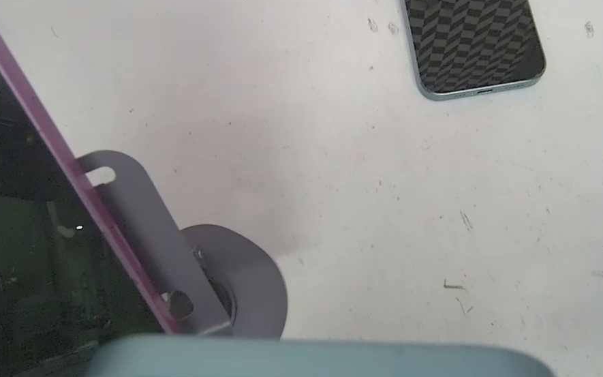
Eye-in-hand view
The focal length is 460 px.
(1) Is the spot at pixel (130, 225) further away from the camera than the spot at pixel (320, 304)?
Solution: no
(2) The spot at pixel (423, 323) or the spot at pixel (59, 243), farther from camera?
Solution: The spot at pixel (423, 323) is farther.
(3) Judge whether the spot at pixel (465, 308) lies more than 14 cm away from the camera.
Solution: yes
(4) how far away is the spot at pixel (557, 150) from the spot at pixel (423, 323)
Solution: Close to 11.3 cm.
